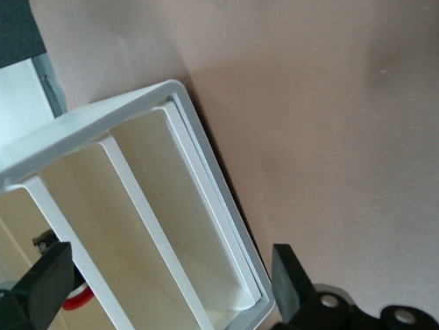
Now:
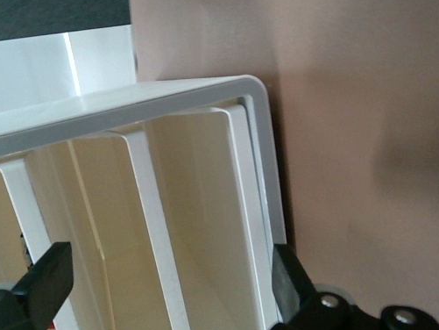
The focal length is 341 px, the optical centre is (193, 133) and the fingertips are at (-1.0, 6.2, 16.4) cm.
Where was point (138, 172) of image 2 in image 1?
[119, 169]
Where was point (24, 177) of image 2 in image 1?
[44, 189]
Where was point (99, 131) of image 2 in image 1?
[79, 145]
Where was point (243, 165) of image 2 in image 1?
[186, 146]
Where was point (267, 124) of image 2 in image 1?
[193, 112]
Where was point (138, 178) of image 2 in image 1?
[120, 174]
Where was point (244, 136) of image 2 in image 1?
[179, 123]
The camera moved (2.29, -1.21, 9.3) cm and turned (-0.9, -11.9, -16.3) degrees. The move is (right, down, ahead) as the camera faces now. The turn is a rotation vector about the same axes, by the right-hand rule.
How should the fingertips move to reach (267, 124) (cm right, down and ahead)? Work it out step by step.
In image 1: (193, 112)
Lens distortion: small
With the camera's turn undone = (193, 112) rotated by (0.9, 11.9, 16.3) degrees = (271, 117)
Shift in y = 117 - 124 = -7 px, too small to triangulate
Depth ≈ 22.3 cm
Right of the camera = (x - centre x) · depth / focal length = (267 - 193) · 22.3 / 341 = 4.8 cm
Down from the camera = (y - centre y) · depth / focal length = (124 - 133) · 22.3 / 341 = -0.6 cm
Offset = (right, down, depth) - fingertips = (4.8, -0.6, 22.3) - (-1.0, 6.2, 16.4) = (5.8, -6.8, 5.9) cm
Between the fingers? no
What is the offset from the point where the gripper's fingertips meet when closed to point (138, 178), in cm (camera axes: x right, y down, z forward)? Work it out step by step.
In image 1: (120, 174)
Lens distortion: small
With the camera's turn undone = (120, 174) rotated by (0.9, 11.9, 16.3) degrees = (183, 156)
Shift in x = 183 - 138 = 45 px
Pixels from centre = 183 - 193 = -10 px
Depth = (focal length · move right - pixels from centre · move ahead) / shift = (341 · 2.29 - (-10) · 9.3) / 45 = (780.89 - (-93)) / 45 = 873.89 / 45 = 19.4 cm
Right of the camera = (x - centre x) · depth / focal length = (138 - 193) · 19.4 / 341 = -3.1 cm
Down from the camera = (y - centre y) · depth / focal length = (178 - 133) · 19.4 / 341 = 2.6 cm
Offset = (right, down, depth) - fingertips = (-3.1, 2.6, 19.4) - (-1.0, 6.2, 16.4) = (-2.1, -3.6, 3.0) cm
Between the fingers? no
